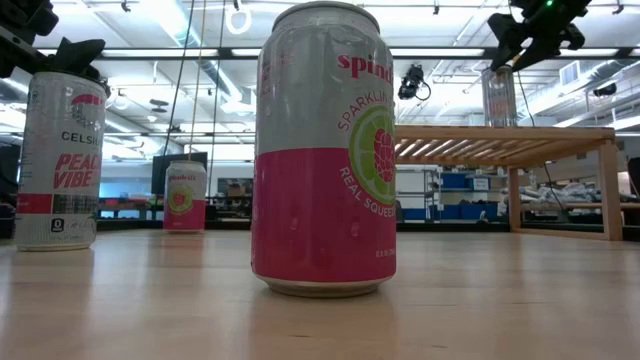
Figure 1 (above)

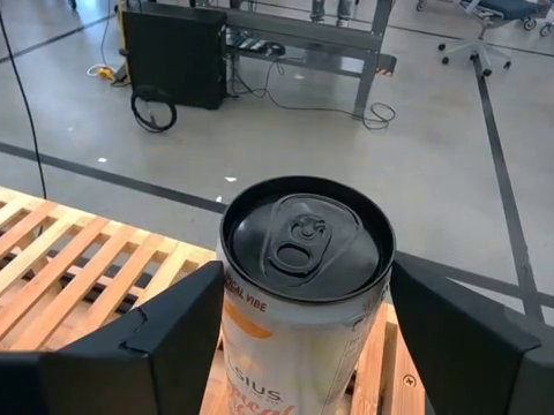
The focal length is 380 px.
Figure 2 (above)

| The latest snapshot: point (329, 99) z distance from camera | 287.7 cm. |
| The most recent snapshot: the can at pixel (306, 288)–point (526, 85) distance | 430.0 cm. |
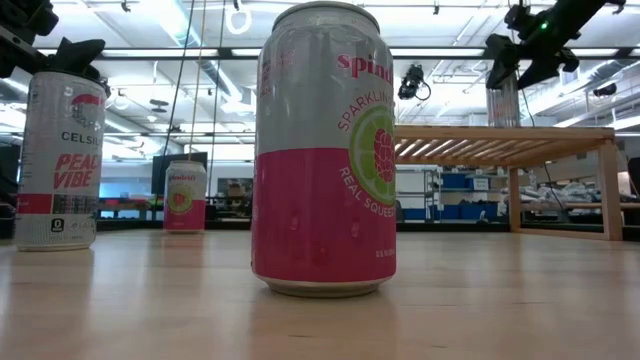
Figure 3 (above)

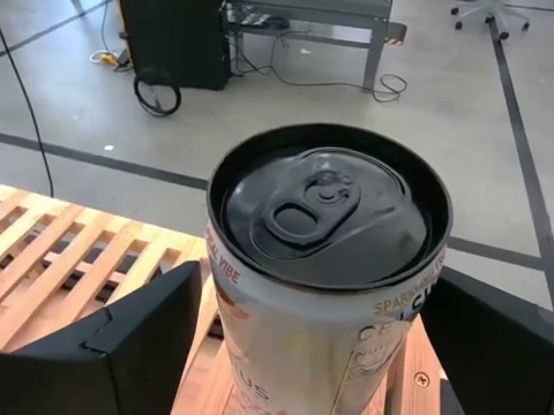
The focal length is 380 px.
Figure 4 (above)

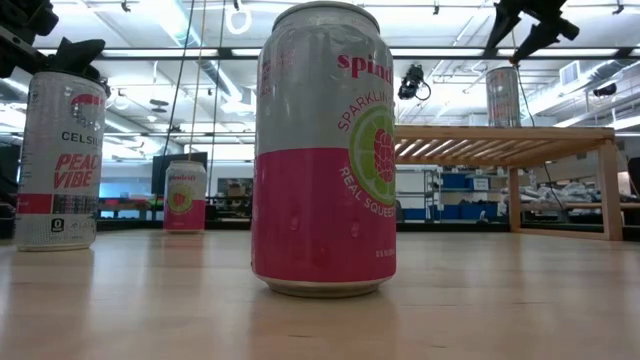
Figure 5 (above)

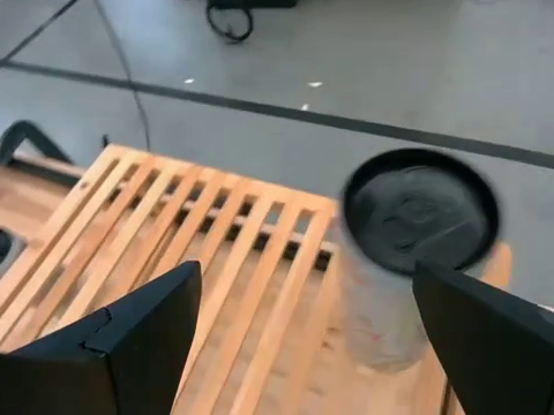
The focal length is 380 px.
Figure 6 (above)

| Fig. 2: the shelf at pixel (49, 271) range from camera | 28.5 cm. |
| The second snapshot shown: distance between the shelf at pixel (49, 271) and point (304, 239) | 25.2 cm. |
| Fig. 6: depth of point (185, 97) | 209.2 cm. |
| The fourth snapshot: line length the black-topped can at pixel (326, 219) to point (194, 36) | 246.7 cm. |
